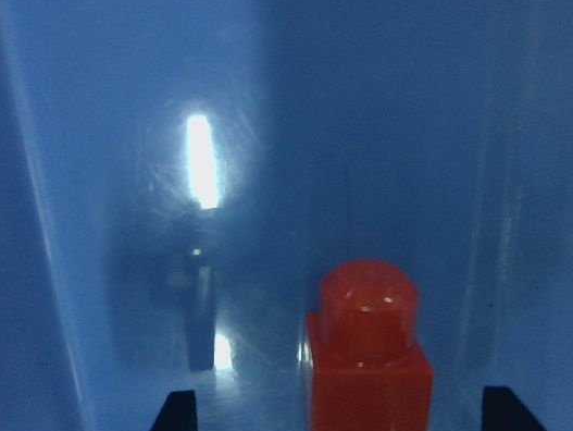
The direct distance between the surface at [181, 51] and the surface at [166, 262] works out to 6 cm.
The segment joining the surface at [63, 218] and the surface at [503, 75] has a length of 13 cm.
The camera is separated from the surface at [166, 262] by 15 cm.
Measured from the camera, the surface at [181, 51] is 13 cm away.
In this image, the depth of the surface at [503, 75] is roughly 14 cm.
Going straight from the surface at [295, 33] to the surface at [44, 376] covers 12 cm.
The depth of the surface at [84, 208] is 14 cm.
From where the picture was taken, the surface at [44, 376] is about 15 cm away.
